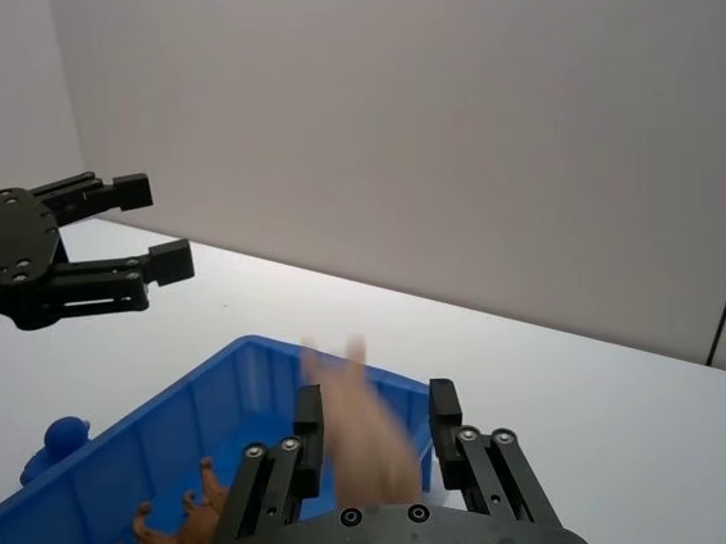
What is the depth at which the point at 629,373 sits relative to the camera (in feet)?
1.572

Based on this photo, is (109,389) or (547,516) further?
(109,389)

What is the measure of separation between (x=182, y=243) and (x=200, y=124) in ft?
1.705

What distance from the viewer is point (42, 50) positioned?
0.750 meters

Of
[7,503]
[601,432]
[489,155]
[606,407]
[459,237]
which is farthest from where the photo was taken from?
[459,237]

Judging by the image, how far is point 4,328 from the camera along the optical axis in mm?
556

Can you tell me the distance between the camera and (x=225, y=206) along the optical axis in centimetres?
74.5

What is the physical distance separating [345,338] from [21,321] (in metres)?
0.349

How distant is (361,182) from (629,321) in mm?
336

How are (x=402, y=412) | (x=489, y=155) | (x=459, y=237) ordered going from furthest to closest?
(x=459, y=237), (x=489, y=155), (x=402, y=412)

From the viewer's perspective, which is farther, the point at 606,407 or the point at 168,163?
the point at 168,163

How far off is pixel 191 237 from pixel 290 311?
12.10 inches

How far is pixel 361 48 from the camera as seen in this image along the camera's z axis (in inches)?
21.90

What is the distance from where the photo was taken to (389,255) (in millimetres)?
638

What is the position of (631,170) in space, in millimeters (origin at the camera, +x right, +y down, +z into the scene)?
(251, -94, 468)

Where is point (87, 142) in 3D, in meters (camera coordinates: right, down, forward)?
(-0.473, -0.223, 0.860)

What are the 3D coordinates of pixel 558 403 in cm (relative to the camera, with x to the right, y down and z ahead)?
(17.1, 11.5, 43.9)

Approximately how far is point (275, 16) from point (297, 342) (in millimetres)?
382

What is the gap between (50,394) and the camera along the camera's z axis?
17.83 inches

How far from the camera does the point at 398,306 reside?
60.2 cm

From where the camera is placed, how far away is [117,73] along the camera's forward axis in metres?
0.756

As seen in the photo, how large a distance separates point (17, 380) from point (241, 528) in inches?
18.58

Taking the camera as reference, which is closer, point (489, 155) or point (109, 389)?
point (109, 389)
